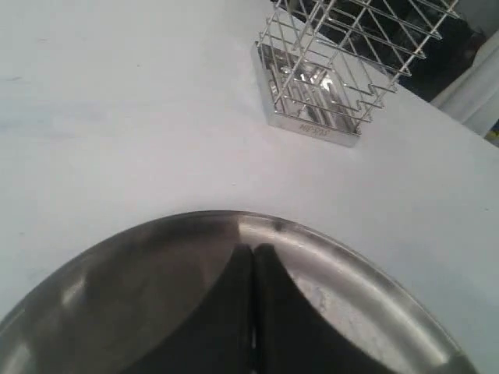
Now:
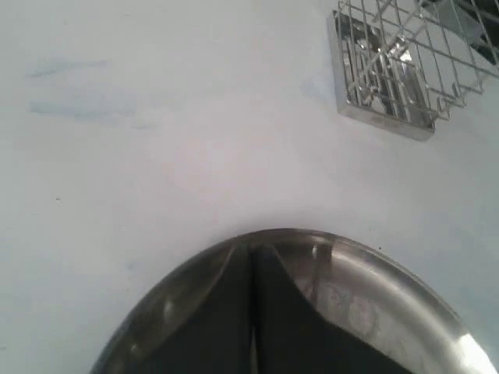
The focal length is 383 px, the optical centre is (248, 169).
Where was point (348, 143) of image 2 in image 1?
[281, 149]
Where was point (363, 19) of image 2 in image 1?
[284, 49]
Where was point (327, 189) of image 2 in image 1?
[264, 189]
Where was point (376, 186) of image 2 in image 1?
[311, 185]
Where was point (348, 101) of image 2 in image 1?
[276, 111]
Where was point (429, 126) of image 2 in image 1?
[355, 131]
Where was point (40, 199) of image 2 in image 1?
out of view
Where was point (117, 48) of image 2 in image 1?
[35, 68]
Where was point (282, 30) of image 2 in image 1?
[208, 58]
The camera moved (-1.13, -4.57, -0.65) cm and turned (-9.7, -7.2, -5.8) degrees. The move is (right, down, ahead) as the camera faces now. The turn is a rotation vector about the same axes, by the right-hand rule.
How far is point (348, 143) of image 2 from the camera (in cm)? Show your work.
Match in image 1: (281, 149)
Lens distortion: small
Without the rotation = (281, 149) rotated by (9.7, 7.2, 5.8) degrees = (337, 88)
Parallax in y = 88 − 143 = -55 px
Pixels from centre = 88 − 169 = -81 px
Depth = (focal length × move down − pixels from centre × move ahead) ÷ parallax = (383 × (-4.57) − (-81) × (-0.65)) ÷ (-55) = (-1750.31 − 52.65) ÷ (-55) = -1802.96 ÷ (-55) = 32.8 cm
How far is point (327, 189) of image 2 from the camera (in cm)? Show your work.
Match in image 1: (264, 189)
Lens distortion: small
Without the rotation = (264, 189) rotated by (9.7, 7.2, 5.8) degrees = (314, 128)
Parallax in y = 128 − 189 = -61 px
Pixels from centre = 128 − 169 = -41 px
Depth = (focal length × move down − pixels from centre × move ahead) ÷ parallax = (383 × (-4.57) − (-41) × (-0.65)) ÷ (-61) = (-1750.31 − 26.65) ÷ (-61) = -1776.96 ÷ (-61) = 29.1 cm
